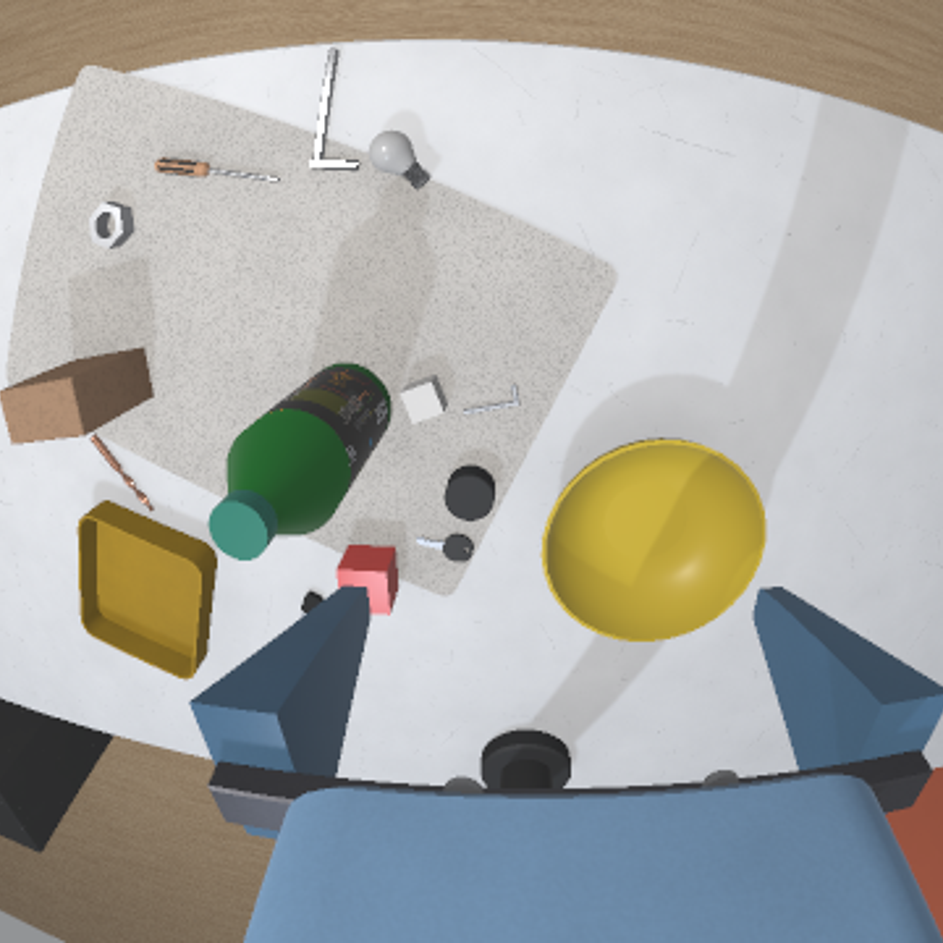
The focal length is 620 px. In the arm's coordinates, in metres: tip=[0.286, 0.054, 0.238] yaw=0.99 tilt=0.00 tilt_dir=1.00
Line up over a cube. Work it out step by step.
Cube: pixel (425, 399)
Where the gripper would land: (535, 342)
Offset right in the image ≈ -0.074 m
Offset up in the image ≈ -0.035 m
Image right, in the arm's axes = (cos(yaw), sin(yaw)) = (cos(0.99), sin(0.99)) = (0.549, 0.836)
Image up, in the arm's axes = (-sin(yaw), cos(yaw)) = (-0.836, 0.549)
Move = offset right × image right + offset up × image up = -0.074 × (0.549, 0.836) + (-0.035) × (-0.836, 0.549) = (-0.011, -0.081) m
Goal = tip + move = (0.286, 0.054) + (-0.011, -0.081) = (0.275, -0.027) m
Length of the move = √((-0.011)² + (-0.081)²) = 0.082 m
Lined up before the move (within 0.02 m)? 0.082 ≥ 0.02, so no
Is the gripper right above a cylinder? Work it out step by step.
Cylinder: pixel (470, 493)
Where the gripper would land: (535, 342)
Offset right in the image ≈ -0.046 m
Offset up in the image ≈ -0.105 m
Image right, in the arm's axes = (cos(yaw), sin(yaw)) = (cos(0.99), sin(0.99)) = (0.549, 0.836)
Image up, in the arm's axes = (-sin(yaw), cos(yaw)) = (-0.836, 0.549)
Move = offset right × image right + offset up × image up = -0.046 × (0.549, 0.836) + (-0.105) × (-0.836, 0.549) = (0.063, -0.096) m
Goal = tip + move = (0.286, 0.054) + (0.063, -0.096) = (0.349, -0.042) m
Length of the move = √(0.063² + (-0.096)²) = 0.115 m
Lined up (within 0.02 m)? 0.115 ≥ 0.02, so no
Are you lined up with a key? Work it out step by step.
Key: pixel (451, 546)
Where the gripper would land: (535, 342)
Offset right in the image ≈ -0.062 m
Offset up in the image ≈ -0.158 m
Image right, in the arm's axes = (cos(yaw), sin(yaw)) = (cos(0.99), sin(0.99)) = (0.549, 0.836)
Image up, in the arm's axes = (-sin(yaw), cos(yaw)) = (-0.836, 0.549)
Move = offset right × image right + offset up × image up = -0.062 × (0.549, 0.836) + (-0.158) × (-0.836, 0.549) = (0.098, -0.139) m
Goal = tip + move = (0.286, 0.054) + (0.098, -0.139) = (0.384, -0.085) m
Length of the move = √(0.098² + (-0.139)²) = 0.170 m
Lined up (within 0.02 m)? 0.170 ≥ 0.02, so no
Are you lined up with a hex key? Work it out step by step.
Hex key: pixel (496, 404)
Where the gripper would land: (535, 342)
Offset right in the image ≈ -0.027 m
Offset up in the image ≈ -0.044 m
Image right, in the arm's axes = (cos(yaw), sin(yaw)) = (cos(0.99), sin(0.99)) = (0.549, 0.836)
Image up, in the arm's axes = (-sin(yaw), cos(yaw)) = (-0.836, 0.549)
Move = offset right × image right + offset up × image up = -0.027 × (0.549, 0.836) + (-0.044) × (-0.836, 0.549) = (0.022, -0.047) m
Goal = tip + move = (0.286, 0.054) + (0.022, -0.047) = (0.308, 0.007) m
Length of the move = √(0.022² + (-0.047)²) = 0.052 m
Lined up (within 0.02 m)? 0.052 ≥ 0.02, so no
